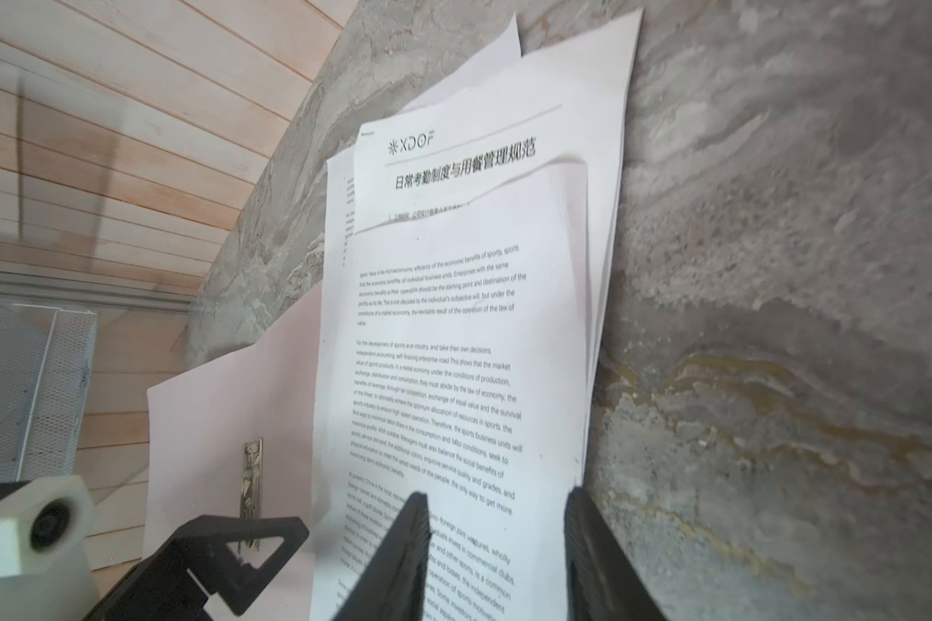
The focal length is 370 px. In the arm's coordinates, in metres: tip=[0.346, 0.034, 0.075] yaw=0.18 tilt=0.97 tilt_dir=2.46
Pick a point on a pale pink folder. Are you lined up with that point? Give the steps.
Pale pink folder: at (252, 383)
Spot straight below the gripper: (600, 469)
Gap right in the picture ~ -0.421 m
Gap up in the picture ~ 0.034 m
Picture right, in the arm's axes = (cos(yaw), sin(yaw)) = (cos(0.18), sin(0.18)) = (0.984, 0.179)
Picture up, in the arm's axes = (-sin(yaw), cos(yaw)) = (-0.179, 0.984)
Move = gap right * picture right + gap up * picture up = -0.421 * (0.984, 0.179) + 0.034 * (-0.179, 0.984) = (-0.420, -0.042) m
Target = tip + move = (0.346, 0.034) + (-0.420, -0.042) = (-0.074, -0.008) m
Distance to move = sqrt((-0.420)**2 + (-0.042)**2) = 0.422 m
Lined up (within 0.02 m)? 0.422 >= 0.02, so no
